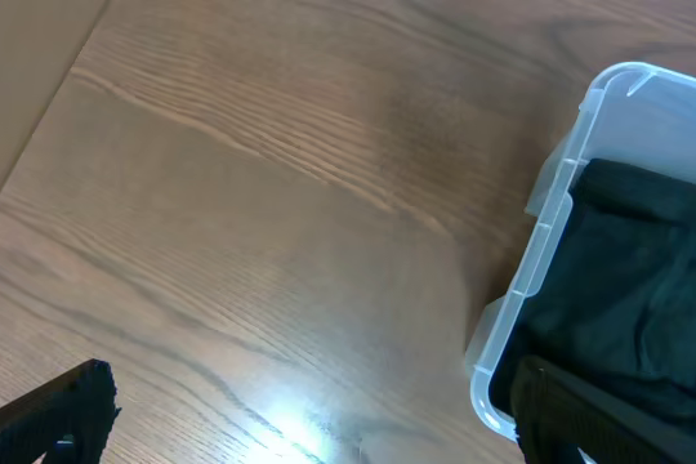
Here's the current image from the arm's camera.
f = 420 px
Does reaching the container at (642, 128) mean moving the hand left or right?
right

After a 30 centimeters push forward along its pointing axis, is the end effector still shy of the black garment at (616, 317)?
no

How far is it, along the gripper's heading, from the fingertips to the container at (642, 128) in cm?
28.3 centimeters

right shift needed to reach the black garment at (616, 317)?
yes

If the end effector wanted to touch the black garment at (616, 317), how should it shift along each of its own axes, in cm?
right by 25.6 centimeters, down by 13.9 centimeters and forward by 20.3 centimeters

